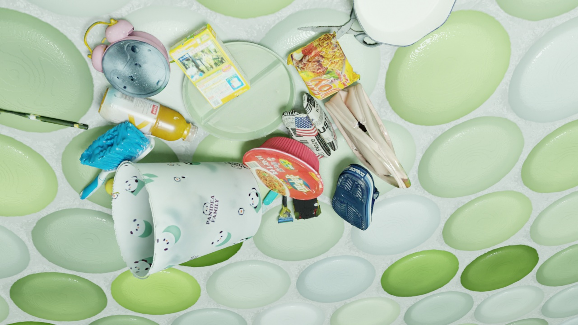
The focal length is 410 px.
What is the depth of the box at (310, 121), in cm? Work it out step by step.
Edges: (292, 110), (326, 157)
Real size ≈ 12.7 cm
Apparent size = sqrt((326 - 292)^2 + (157 - 110)^2) = 58 px
Distance = focal length * real size / apparent size = 410 * 12.7 / 58 = 89.8 cm
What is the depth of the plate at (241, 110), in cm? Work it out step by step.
Edges: (182, 90), (293, 90)
Real size ≈ 22.8 cm
Apparent size = 293 - 182 = 111 px
Distance = focal length * real size / apparent size = 410 * 22.8 / 111 = 84.2 cm
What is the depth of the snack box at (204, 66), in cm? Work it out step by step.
Edges: (188, 36), (233, 98)
Real size ≈ 14.4 cm
Apparent size = sqrt((233 - 188)^2 + (98 - 36)^2) = 77 px
Distance = focal length * real size / apparent size = 410 * 14.4 / 77 = 76.7 cm
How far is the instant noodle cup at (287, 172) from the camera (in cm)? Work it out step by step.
Edges: (242, 161), (319, 161)
Real size ≈ 17.2 cm
Apparent size = 319 - 242 = 77 px
Distance = focal length * real size / apparent size = 410 * 17.2 / 77 = 91.6 cm
